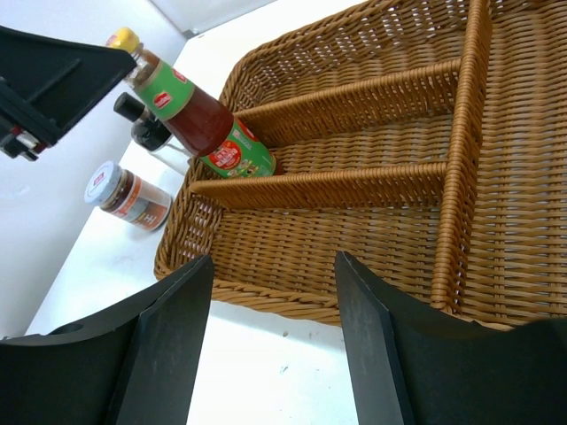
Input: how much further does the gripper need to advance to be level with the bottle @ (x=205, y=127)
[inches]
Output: ~6.5 in
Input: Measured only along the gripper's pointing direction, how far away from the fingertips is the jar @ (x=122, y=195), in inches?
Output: ~8.6 in
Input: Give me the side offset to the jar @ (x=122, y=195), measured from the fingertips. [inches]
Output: left 7.7 in
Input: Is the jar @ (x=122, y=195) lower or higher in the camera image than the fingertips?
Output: higher
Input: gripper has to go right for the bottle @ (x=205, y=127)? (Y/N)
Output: N
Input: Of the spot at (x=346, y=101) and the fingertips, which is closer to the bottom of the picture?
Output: the fingertips
